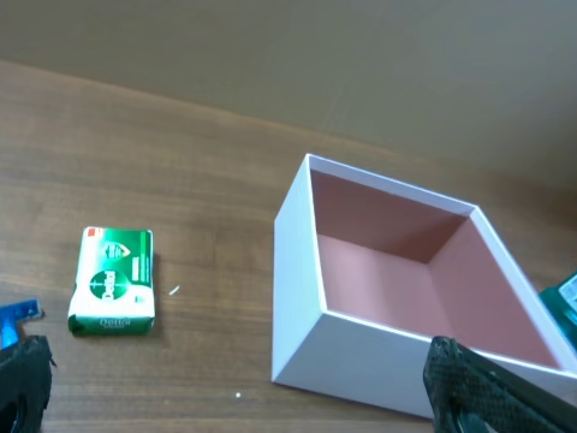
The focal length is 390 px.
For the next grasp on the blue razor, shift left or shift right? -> Left for the blue razor.
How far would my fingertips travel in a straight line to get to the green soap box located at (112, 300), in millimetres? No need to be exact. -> Approximately 199 millimeters.
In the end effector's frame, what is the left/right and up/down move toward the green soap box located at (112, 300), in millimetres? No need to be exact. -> The gripper should go 88 millimeters to the left and 99 millimeters down.
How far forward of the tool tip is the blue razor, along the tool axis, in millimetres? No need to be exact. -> About 128 millimeters.
